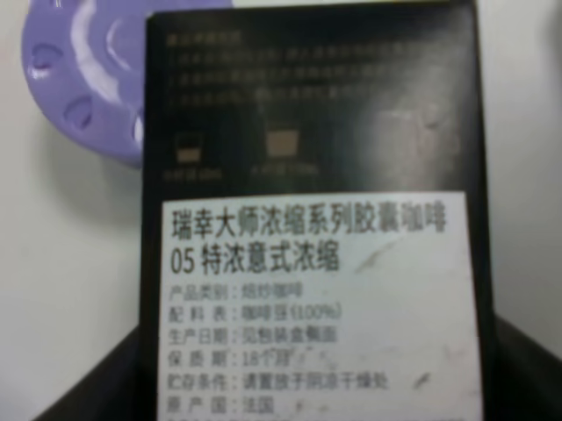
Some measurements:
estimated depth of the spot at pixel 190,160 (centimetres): 8.6
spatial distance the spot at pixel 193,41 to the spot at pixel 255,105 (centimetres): 1.5
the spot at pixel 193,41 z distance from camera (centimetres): 8.8
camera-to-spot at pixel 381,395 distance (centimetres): 7.9
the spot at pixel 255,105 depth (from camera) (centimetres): 8.6
